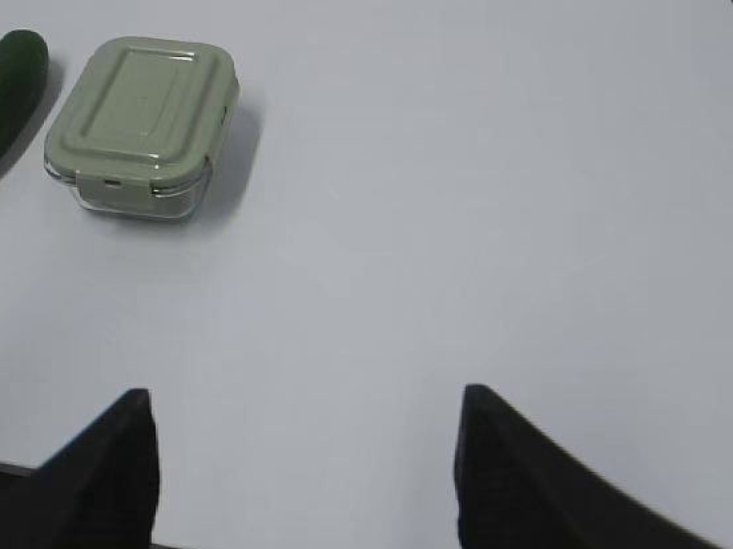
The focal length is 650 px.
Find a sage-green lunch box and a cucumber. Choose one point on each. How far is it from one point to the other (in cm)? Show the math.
Sage-green lunch box: at (137, 133), depth ≈ 41.0 cm
Cucumber: at (1, 100), depth ≈ 46.3 cm
Offset in the image plane ≈ 11.5 cm
Depth offset = 46.3 − 41.0 = 5.3 cm
Straight-line distance = √(offset in the image plane² + depth offset²) = √(11.5² + 5.3²) = 12.7 cm
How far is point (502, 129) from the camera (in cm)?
49.5
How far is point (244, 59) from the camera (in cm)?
54.0
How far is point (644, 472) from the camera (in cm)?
34.4
